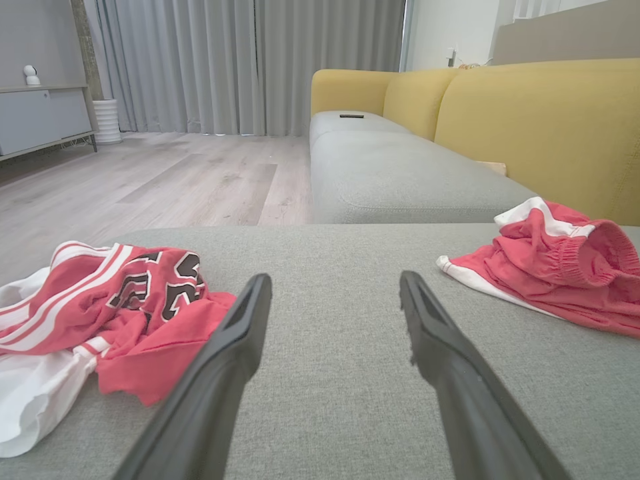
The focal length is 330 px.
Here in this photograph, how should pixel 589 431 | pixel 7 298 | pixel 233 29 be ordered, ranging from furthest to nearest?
pixel 233 29 → pixel 7 298 → pixel 589 431

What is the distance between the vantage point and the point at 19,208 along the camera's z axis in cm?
157.0

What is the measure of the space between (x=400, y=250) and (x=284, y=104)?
11.982 ft

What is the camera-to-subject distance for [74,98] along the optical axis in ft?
7.983

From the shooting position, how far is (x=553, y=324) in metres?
0.289

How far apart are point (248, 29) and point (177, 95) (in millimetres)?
1032

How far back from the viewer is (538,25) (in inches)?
54.14

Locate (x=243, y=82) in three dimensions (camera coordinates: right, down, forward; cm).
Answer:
(-82.3, -169.4, 357.8)

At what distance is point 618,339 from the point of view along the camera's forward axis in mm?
273

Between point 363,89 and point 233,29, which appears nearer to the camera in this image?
point 363,89

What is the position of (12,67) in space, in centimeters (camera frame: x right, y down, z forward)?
(-217.5, -122.2, 230.6)

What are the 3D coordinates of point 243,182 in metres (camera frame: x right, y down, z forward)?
(-0.472, -0.355, 2.043)

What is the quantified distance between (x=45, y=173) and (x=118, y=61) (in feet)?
6.359

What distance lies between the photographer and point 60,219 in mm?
1471

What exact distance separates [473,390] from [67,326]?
0.943 feet

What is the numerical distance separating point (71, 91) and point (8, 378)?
2.936m

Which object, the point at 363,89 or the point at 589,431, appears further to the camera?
the point at 363,89

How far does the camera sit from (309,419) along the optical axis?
214 mm

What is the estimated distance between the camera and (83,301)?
24.6 centimetres

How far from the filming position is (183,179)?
2078 millimetres

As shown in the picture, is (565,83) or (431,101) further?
(431,101)

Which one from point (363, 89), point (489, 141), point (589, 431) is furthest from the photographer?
point (363, 89)

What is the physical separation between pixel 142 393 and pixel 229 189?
1.796 metres
